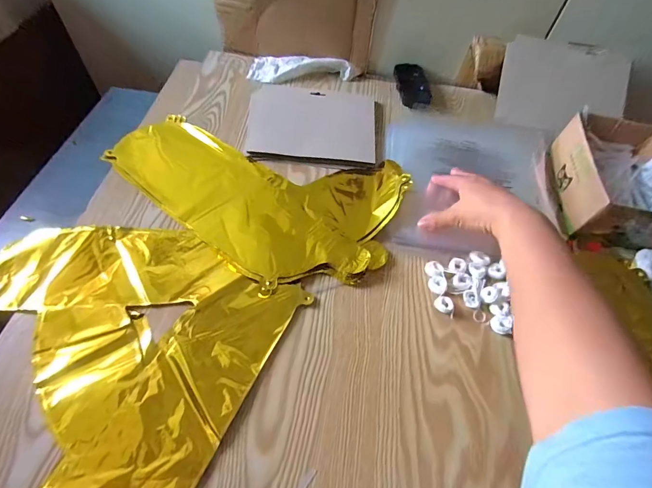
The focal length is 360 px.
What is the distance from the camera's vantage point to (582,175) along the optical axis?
49.0 centimetres

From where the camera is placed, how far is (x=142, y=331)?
0.38 meters

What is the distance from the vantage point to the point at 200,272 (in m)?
0.42

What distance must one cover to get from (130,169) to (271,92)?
0.912ft

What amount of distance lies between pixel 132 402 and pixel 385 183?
15.83 inches

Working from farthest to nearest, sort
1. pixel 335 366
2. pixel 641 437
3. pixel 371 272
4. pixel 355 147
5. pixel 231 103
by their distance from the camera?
pixel 231 103 → pixel 355 147 → pixel 371 272 → pixel 335 366 → pixel 641 437

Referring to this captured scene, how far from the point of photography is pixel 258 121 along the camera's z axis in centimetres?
58.8

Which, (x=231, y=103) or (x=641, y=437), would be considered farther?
(x=231, y=103)

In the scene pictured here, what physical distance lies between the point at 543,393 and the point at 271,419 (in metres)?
0.23

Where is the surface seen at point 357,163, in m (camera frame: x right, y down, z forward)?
(0.047, -0.122, 0.545)

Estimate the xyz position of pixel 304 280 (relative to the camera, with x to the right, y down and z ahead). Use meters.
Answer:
(-0.026, 0.044, 0.430)

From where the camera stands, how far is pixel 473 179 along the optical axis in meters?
0.45

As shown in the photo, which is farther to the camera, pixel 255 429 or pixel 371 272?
pixel 371 272

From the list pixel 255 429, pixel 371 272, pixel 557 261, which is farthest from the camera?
pixel 371 272

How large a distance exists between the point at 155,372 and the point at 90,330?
0.289 feet

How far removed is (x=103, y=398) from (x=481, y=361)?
386mm

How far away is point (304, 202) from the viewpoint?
0.50 metres

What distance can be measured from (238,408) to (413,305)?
22.1 cm

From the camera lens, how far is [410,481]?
0.33 meters

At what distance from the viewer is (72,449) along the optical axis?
1.037ft

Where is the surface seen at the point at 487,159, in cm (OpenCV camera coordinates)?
(24.8, -13.1, 55.9)

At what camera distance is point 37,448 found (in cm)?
31.7

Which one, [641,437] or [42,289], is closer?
[641,437]
